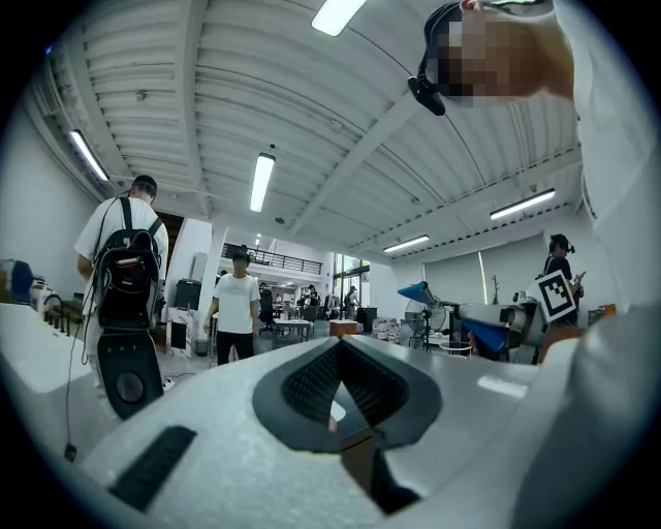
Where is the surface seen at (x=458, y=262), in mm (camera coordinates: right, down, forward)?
(3600, 23, 3811)

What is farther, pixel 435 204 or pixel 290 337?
pixel 290 337

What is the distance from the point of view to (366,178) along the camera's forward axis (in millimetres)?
2019

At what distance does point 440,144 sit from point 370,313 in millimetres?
4836

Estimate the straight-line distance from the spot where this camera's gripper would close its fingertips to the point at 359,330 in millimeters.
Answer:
4954

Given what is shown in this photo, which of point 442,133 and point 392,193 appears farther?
point 392,193

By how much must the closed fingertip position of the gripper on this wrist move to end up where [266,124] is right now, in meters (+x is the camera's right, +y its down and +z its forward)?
(-0.724, -1.531, 1.153)

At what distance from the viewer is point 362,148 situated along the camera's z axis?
1442 mm

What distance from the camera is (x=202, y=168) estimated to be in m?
1.741

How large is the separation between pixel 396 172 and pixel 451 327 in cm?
340.8

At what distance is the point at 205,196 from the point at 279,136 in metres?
1.948

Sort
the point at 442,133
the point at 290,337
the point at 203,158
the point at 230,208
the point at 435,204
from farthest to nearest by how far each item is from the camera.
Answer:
the point at 290,337 > the point at 230,208 > the point at 435,204 > the point at 203,158 > the point at 442,133

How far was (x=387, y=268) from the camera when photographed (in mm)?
5363

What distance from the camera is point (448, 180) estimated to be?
1790 millimetres

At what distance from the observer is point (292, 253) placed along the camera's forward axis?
5348 millimetres

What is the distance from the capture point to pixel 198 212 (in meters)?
2.607

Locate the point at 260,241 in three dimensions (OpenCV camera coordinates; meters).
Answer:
(-2.525, -0.725, 5.058)

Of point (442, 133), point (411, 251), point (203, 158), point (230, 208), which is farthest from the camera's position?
point (411, 251)

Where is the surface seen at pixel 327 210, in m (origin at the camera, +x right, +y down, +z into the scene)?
(-0.113, -0.992, 2.873)

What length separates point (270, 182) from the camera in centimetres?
216.0

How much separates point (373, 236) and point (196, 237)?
457.5 centimetres

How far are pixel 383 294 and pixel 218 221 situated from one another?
210.35 inches

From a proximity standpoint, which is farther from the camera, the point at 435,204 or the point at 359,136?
the point at 435,204

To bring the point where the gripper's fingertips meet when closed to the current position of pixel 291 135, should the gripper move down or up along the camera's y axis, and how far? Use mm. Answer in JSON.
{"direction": "up", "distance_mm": 1467}

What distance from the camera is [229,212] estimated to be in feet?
9.696

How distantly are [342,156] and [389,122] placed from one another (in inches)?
28.62

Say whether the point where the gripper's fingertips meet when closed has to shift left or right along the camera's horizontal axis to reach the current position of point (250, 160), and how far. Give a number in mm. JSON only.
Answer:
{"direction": "left", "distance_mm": 1131}
